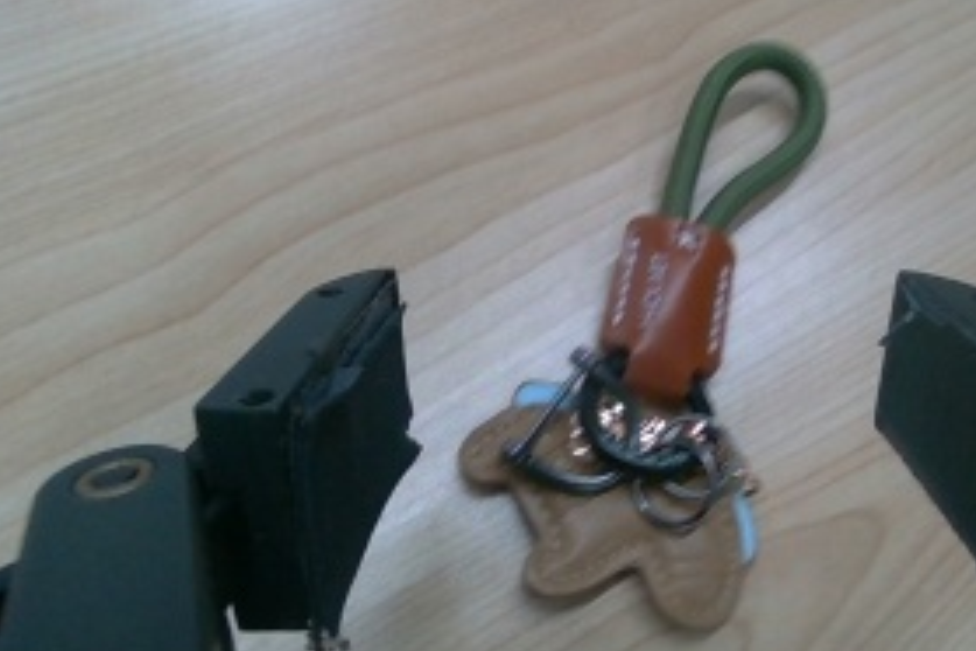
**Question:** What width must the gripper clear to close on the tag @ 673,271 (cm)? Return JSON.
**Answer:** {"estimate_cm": 2.4}

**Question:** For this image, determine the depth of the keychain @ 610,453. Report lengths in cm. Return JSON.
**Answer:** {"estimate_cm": 14.2}

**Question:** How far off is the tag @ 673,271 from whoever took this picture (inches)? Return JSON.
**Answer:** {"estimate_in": 6.4}

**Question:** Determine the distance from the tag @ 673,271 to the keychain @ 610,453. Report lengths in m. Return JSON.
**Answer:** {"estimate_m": 0.043}

